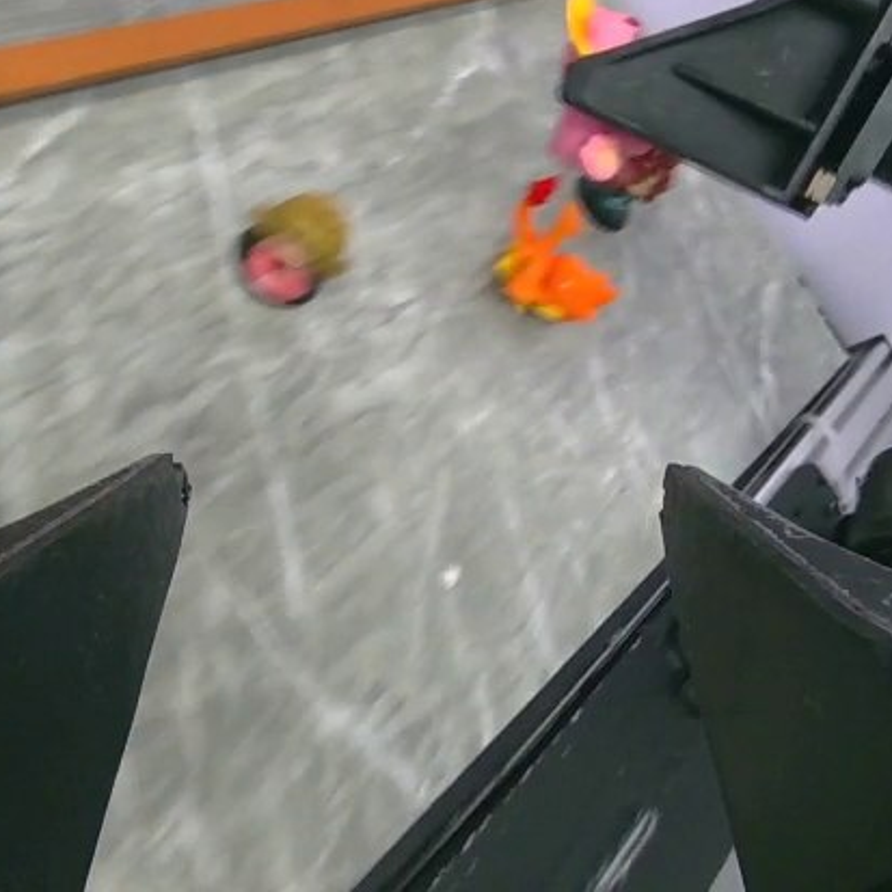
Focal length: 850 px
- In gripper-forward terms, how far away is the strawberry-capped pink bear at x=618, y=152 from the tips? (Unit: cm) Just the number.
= 16.2
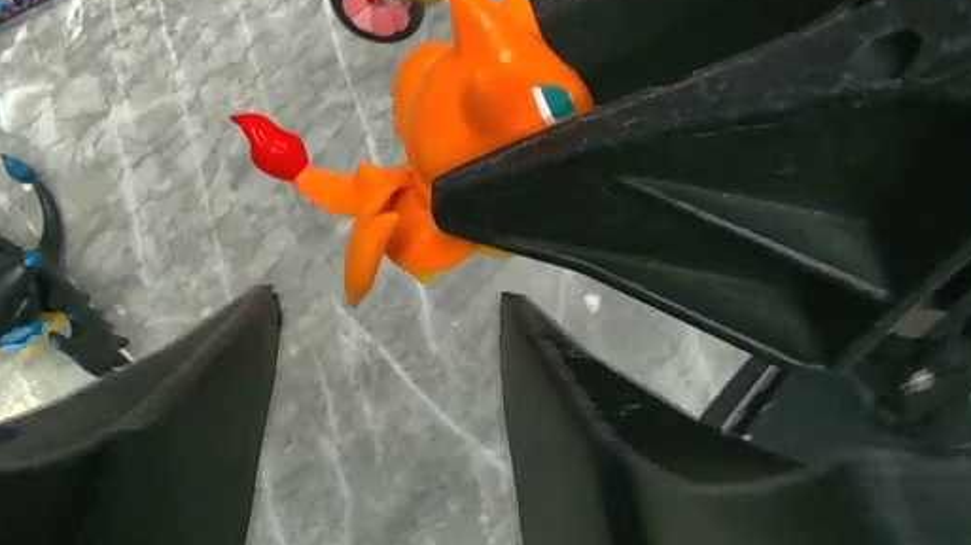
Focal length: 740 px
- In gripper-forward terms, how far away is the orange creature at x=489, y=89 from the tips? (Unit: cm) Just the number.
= 2.5
